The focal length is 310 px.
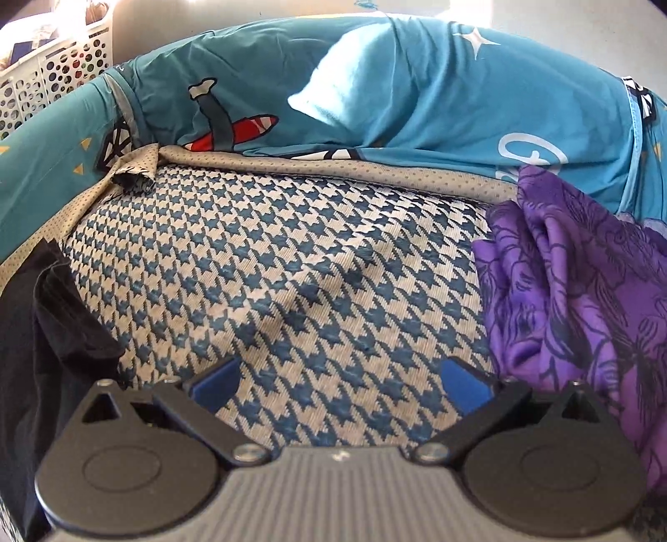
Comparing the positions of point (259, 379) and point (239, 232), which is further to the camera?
point (239, 232)

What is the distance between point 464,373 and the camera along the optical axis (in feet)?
0.361

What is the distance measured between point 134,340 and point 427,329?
214 mm

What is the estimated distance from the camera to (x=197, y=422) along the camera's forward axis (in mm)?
68

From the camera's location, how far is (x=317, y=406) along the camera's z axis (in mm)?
170

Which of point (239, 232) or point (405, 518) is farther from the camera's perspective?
point (239, 232)

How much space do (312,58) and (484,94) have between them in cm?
18.7

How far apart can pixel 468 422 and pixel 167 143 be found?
0.510 metres

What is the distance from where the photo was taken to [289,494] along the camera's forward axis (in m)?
0.048

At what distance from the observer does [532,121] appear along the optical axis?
23.7 cm

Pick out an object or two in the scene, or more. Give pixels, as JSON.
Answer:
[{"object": "white perforated basket", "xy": [46, 67]}, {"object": "dark garment", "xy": [46, 346]}]

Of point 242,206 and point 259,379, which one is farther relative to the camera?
point 242,206

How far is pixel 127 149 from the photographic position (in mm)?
368

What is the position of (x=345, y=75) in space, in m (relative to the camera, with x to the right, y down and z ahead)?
(0.005, -0.226, 0.274)

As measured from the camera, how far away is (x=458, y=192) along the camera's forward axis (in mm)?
274

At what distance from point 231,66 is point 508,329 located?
40.2 cm

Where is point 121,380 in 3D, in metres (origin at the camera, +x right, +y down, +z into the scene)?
(-0.157, 0.066, 0.174)

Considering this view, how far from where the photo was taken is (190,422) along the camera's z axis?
6.8cm
